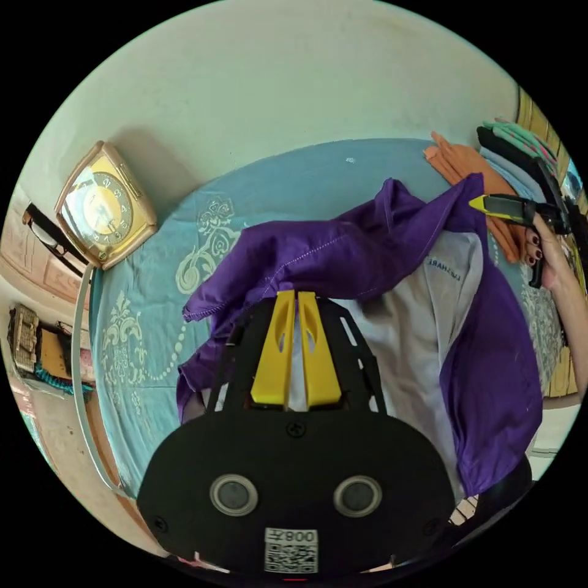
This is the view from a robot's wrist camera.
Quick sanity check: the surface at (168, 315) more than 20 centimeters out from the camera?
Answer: yes
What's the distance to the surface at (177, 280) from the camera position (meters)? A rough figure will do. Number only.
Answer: 0.34
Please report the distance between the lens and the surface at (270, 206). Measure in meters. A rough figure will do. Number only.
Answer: 0.36
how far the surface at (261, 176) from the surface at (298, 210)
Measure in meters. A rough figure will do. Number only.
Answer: 0.19
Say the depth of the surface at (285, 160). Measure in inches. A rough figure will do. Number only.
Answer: 16
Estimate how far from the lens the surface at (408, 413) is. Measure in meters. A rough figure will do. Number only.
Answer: 0.19
